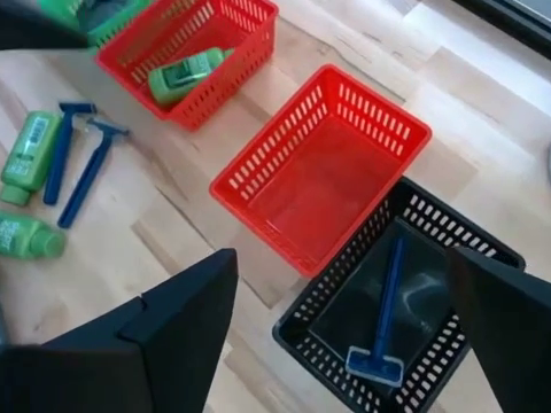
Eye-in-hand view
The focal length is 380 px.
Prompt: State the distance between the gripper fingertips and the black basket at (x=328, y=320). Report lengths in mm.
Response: Distance is 215 millimetres.

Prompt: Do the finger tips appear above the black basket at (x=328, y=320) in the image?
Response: Yes.

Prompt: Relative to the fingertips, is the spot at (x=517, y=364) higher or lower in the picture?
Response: In the picture, the spot at (x=517, y=364) appears lower than the fingertips.

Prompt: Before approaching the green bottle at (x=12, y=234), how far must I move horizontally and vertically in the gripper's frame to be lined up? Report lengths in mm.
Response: Move the gripper 289 millimetres left and 89 millimetres down.

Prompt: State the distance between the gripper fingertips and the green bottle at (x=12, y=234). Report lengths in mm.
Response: Distance is 369 millimetres.

